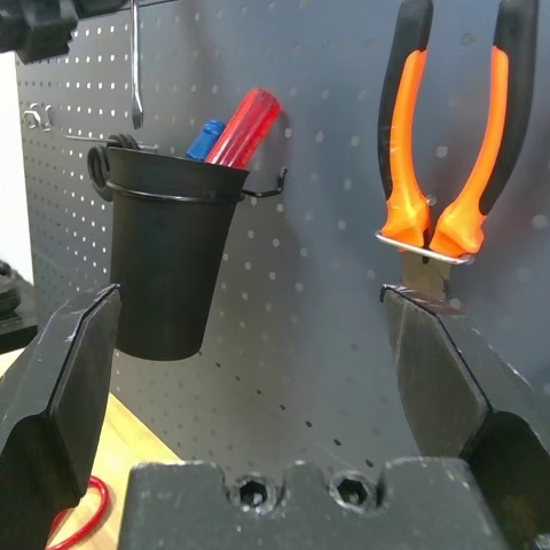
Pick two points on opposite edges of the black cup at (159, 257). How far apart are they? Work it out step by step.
True size ~ 11.9 cm
Endpoints: (141, 358), (178, 158)
Apparent size = sqrt((178 - 141)**2 + (358 - 158)**2) = 203 px
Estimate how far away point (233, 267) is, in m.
0.356
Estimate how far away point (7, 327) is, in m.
0.931
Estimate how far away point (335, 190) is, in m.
0.275
